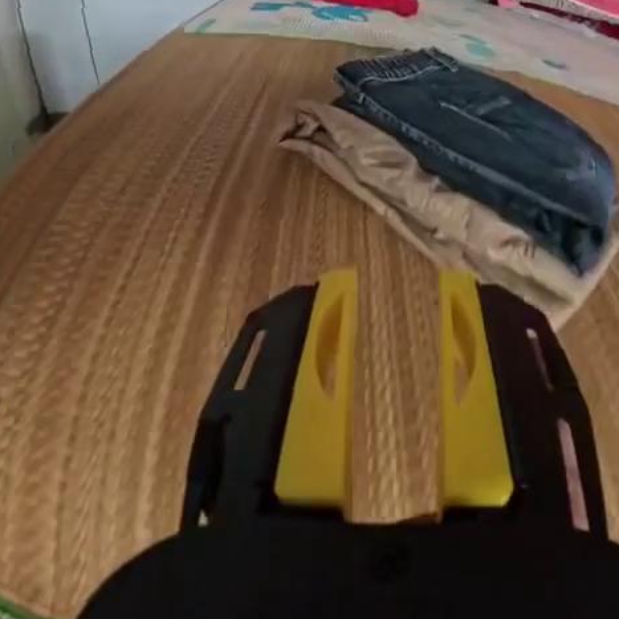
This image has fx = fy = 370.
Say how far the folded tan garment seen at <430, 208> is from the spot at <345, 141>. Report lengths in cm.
About 21.1 centimetres

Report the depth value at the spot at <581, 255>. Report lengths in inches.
About 20.0 inches

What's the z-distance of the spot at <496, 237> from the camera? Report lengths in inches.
About 20.8 inches

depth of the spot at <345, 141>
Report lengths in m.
About 0.643 metres

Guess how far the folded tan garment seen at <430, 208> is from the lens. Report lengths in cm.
About 56.9 centimetres

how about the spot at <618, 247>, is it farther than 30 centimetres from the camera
Yep

